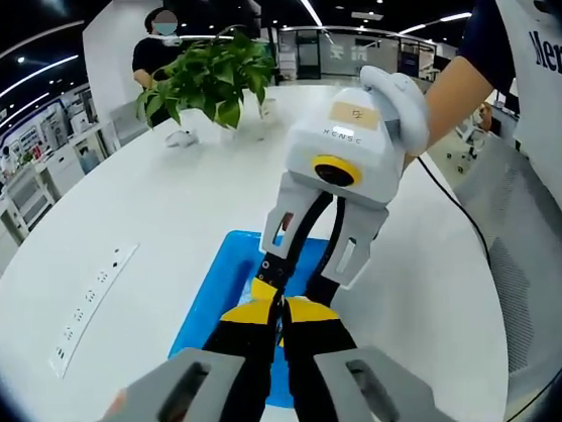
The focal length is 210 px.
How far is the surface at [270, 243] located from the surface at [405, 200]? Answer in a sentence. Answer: I get 0.297 meters.
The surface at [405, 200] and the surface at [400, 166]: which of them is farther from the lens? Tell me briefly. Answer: the surface at [405, 200]
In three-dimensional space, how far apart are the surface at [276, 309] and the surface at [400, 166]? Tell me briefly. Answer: About 0.110 meters apart.
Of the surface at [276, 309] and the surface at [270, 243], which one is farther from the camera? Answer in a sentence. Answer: The surface at [270, 243] sits farther back.
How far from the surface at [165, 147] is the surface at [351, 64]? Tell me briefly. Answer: Around 6.252 meters, point to point.
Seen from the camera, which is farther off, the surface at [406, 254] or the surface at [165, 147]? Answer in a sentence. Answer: The farther one is the surface at [165, 147].
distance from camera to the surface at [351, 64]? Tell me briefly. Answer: 4.814 meters or so.
